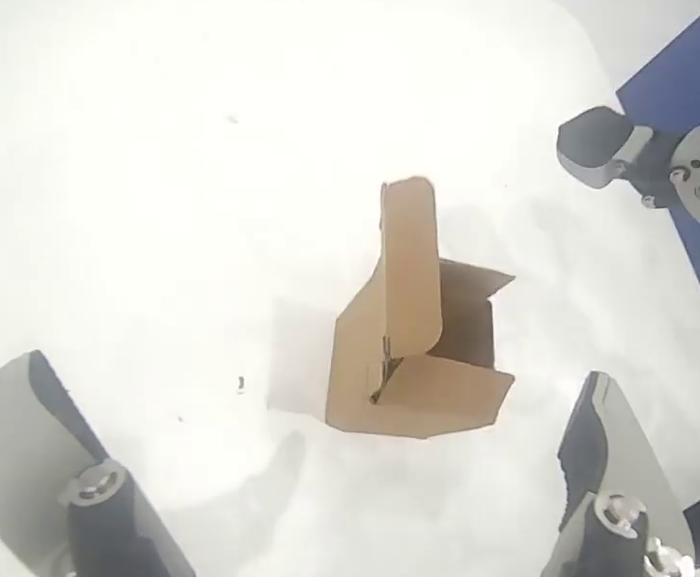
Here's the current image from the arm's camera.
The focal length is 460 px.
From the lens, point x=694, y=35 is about 575 millimeters away.
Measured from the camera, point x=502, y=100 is 503 millimeters away.
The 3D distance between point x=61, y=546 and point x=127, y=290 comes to 257 millimeters.
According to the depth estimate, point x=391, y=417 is 256 millimeters from the camera.
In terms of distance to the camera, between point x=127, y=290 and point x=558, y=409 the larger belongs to point x=558, y=409.
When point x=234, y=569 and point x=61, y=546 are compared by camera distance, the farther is point x=234, y=569.
